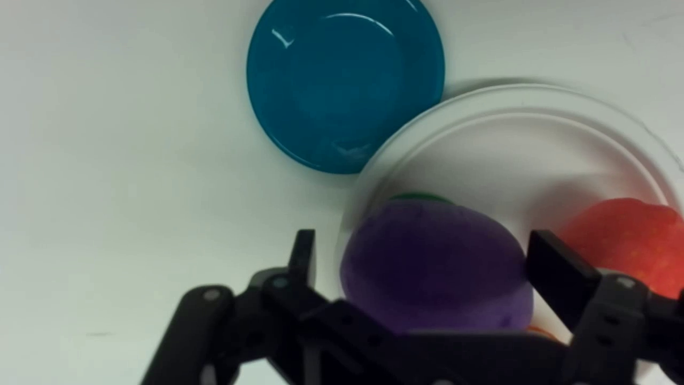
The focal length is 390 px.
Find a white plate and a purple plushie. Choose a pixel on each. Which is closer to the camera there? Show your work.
White plate: pixel (526, 150), depth ≈ 20.2 cm
Purple plushie: pixel (433, 269), depth ≈ 15.5 cm
Depths: 15.5 < 20.2
Answer: purple plushie
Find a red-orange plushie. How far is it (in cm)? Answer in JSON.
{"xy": [626, 233], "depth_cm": 17.5}
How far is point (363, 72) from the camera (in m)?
0.201
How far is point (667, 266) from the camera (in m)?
0.164
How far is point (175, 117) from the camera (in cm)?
21.8
